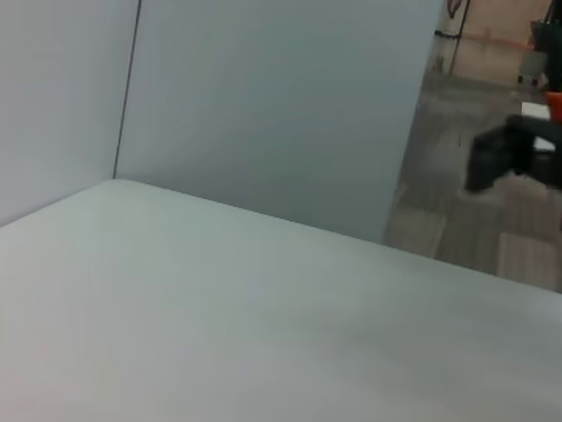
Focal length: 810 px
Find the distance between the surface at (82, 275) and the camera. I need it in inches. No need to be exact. 25
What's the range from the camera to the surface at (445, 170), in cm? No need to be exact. 366
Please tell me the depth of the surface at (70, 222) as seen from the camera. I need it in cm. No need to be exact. 73
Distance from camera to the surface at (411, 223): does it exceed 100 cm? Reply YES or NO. YES
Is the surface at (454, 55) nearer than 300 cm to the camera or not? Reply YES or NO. NO
